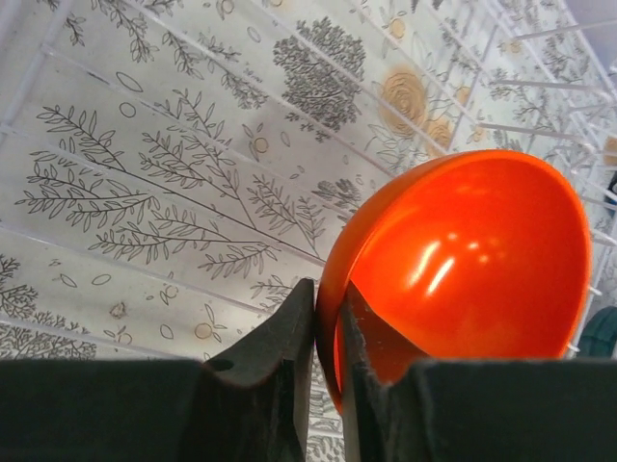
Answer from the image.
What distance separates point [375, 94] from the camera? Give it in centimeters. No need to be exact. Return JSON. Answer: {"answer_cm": 24}
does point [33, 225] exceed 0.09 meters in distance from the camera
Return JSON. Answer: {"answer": true}
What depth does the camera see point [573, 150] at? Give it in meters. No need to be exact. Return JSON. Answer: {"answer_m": 0.37}
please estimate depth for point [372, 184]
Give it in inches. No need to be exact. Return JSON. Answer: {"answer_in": 10}
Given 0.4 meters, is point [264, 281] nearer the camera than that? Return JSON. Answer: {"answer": true}
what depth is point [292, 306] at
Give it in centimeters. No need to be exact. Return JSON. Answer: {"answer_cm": 11}
